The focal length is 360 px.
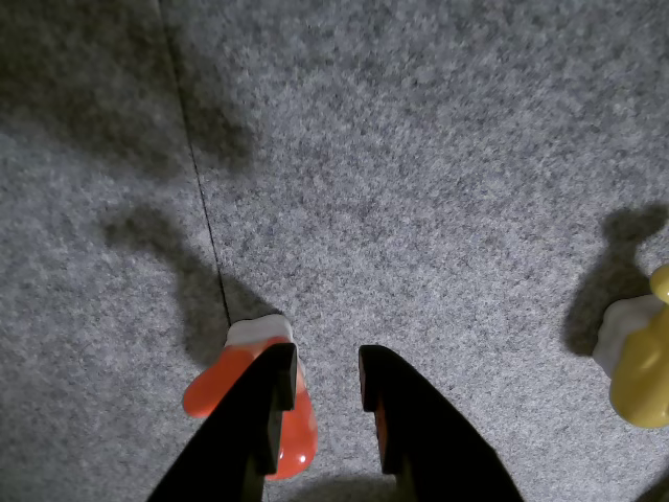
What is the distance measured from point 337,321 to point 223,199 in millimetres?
101

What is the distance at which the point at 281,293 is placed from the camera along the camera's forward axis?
21.9cm

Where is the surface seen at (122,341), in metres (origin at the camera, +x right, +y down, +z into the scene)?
(-0.138, 0.056, 0.239)

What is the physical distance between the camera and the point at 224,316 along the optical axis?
22.4 cm

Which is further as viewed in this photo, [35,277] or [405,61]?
[35,277]

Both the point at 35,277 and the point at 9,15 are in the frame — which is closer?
the point at 9,15

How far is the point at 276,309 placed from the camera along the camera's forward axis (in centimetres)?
22.5

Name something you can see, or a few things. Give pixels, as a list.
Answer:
- egg sudhi (643, 361)

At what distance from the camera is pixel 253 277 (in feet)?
0.704

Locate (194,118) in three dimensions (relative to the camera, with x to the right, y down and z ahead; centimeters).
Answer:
(-6.4, -6.4, 17.0)

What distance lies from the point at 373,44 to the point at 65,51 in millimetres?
134

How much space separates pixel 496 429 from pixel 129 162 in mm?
298

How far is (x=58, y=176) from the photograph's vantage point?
0.185m

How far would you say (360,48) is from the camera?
15.4 cm

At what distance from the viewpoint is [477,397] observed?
258 millimetres

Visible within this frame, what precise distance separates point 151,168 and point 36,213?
0.248 ft

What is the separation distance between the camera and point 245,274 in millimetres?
214
